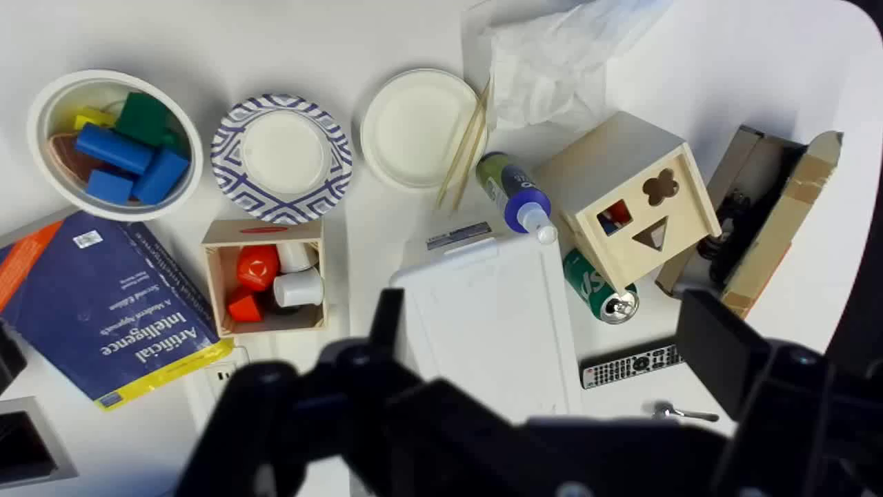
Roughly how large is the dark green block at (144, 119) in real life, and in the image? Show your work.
True size ~ 4.5 cm
Endpoints: (136, 139), (154, 98)
Size in pixels = sqrt((154 - 136)**2 + (139 - 98)**2) = 45 px
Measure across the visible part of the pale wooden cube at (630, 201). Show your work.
True size ~ 18.9 cm
Endpoints: (588, 133), (667, 261)
Size in pixels = sqrt((667 - 588)**2 + (261 - 133)**2) = 150 px
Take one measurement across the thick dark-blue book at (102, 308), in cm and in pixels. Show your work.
True size ~ 24.3 cm
Endpoints: (51, 223), (152, 390)
Size in pixels = sqrt((152 - 51)**2 + (390 - 223)**2) = 195 px
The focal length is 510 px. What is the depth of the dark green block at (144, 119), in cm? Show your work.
Distance from the camera = focal length * true size / size in pixels = 510 * 4.5 / 45 = 51.0 cm
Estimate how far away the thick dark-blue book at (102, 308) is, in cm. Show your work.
Distance from the camera = focal length * true size / size in pixels = 510 * 24.3 / 195 = 63.6 cm
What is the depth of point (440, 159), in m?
0.647
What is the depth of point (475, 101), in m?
0.615
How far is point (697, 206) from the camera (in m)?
0.576
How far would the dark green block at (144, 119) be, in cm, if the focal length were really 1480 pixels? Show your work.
Distance from the camera = focal length * true size / size in pixels = 1480 * 4.5 / 45 = 148.0 cm
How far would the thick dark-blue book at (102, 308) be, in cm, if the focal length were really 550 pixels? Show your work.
Distance from the camera = focal length * true size / size in pixels = 550 * 24.3 / 195 = 68.5 cm
